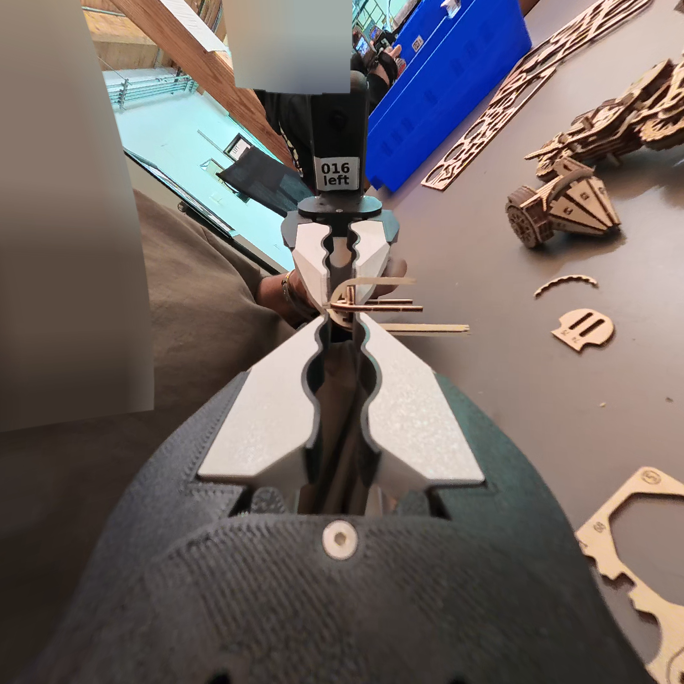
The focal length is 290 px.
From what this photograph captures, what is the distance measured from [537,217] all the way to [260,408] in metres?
0.21

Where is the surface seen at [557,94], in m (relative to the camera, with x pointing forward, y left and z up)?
(0.303, -0.227, 0.260)

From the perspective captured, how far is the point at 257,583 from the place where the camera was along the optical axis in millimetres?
45

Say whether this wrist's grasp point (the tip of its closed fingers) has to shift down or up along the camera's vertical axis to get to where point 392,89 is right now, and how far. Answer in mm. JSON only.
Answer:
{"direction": "up", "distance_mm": 510}

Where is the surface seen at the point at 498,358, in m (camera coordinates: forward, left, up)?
(0.191, -0.104, -0.011)

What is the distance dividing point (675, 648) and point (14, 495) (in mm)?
287

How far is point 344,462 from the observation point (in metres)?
0.24

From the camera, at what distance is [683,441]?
0.361 feet

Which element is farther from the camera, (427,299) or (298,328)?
(298,328)

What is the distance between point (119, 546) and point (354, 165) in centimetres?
27.1

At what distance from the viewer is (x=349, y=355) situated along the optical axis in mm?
349

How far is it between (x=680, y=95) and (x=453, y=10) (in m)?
1.54

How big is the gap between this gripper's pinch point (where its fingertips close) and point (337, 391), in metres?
0.15

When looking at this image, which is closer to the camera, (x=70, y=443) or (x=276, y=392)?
(x=276, y=392)

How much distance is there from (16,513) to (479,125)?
0.60 m

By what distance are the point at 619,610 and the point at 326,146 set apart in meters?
0.30

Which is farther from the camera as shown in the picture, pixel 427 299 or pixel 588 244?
pixel 427 299

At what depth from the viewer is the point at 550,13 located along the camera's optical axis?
0.43 metres

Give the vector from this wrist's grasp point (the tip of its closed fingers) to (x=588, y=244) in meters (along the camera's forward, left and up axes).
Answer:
(0.032, -0.159, 0.048)

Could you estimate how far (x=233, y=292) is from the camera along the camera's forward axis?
32.1cm

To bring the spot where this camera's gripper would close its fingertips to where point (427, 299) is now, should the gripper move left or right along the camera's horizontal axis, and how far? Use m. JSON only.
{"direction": "right", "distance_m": 0.086}

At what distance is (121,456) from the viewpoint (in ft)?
0.63

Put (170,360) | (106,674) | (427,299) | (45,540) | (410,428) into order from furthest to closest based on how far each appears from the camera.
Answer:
(427,299)
(170,360)
(45,540)
(410,428)
(106,674)

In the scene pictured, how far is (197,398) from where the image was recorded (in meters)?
0.24

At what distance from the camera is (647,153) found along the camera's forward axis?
186 millimetres

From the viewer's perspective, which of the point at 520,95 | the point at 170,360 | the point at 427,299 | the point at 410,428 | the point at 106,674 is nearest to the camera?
the point at 106,674

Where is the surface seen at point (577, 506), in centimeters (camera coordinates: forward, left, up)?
(12.3, -10.1, -7.0)
